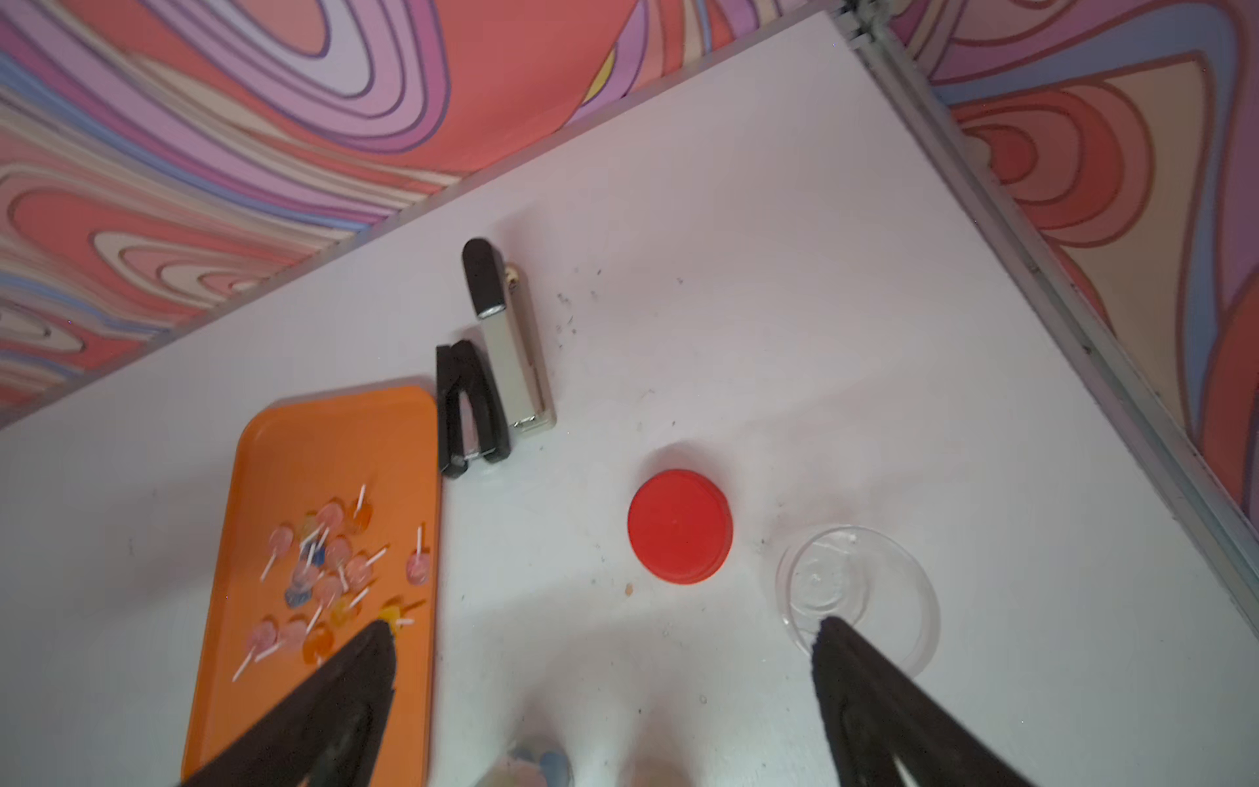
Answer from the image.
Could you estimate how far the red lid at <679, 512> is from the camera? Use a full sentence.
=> Looking through the camera, the red lid at <679, 512> is about 0.296 meters away.
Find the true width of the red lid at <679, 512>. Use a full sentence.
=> Width-wise, the red lid at <679, 512> comes in at 0.069 meters.
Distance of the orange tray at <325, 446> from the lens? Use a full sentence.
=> The distance between the camera and the orange tray at <325, 446> comes out to 0.419 meters.
